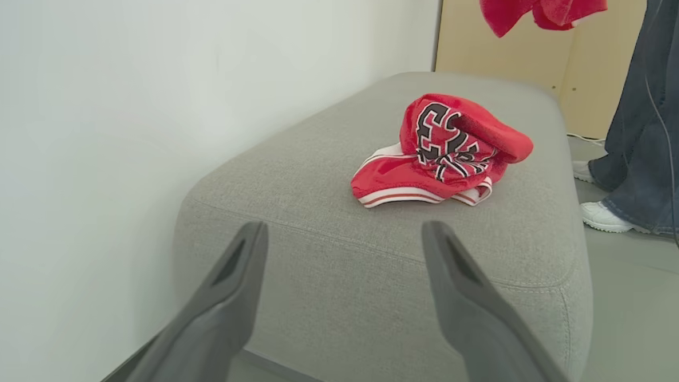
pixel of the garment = (440, 151)
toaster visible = No
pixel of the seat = (337, 252)
